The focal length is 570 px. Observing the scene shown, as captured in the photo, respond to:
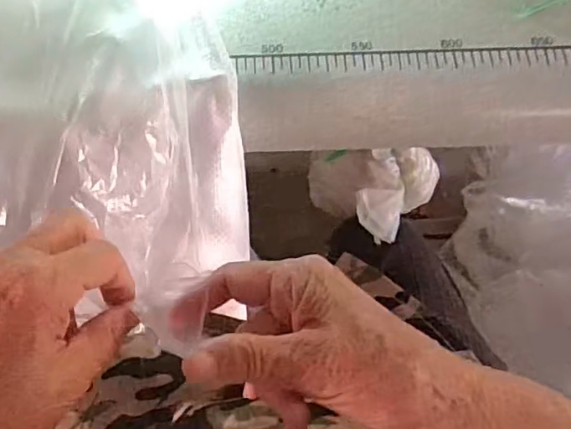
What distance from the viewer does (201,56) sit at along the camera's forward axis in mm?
307

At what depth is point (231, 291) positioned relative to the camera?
27.1cm

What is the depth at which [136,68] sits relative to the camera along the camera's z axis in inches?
11.88

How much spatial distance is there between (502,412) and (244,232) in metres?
0.148

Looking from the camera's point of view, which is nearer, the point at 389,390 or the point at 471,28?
the point at 389,390

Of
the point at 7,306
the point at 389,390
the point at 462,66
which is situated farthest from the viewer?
the point at 462,66

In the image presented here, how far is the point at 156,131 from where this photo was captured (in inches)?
12.03

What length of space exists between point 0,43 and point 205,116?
11.6 cm

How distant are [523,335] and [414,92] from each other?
0.521 metres

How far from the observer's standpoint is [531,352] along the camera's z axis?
2.449 ft

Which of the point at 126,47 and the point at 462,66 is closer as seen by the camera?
the point at 126,47

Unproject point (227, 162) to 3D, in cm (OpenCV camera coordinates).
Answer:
(-3.3, -2.9, 31.5)

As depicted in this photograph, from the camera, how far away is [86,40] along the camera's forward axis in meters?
0.297

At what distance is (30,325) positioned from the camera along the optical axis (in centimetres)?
19.9

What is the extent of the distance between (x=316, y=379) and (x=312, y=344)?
0.046ft

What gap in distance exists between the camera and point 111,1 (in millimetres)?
301

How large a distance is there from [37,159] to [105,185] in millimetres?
40

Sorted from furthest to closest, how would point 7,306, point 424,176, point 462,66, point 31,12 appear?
point 424,176 → point 462,66 → point 31,12 → point 7,306

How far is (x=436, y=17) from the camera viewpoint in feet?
1.121

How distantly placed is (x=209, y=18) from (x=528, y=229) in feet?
2.157

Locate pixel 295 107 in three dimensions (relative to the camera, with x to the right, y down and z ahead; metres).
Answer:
(0.004, -0.059, 0.319)

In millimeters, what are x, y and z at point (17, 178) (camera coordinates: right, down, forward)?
(-152, -20, 305)

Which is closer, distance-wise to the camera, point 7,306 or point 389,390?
point 7,306
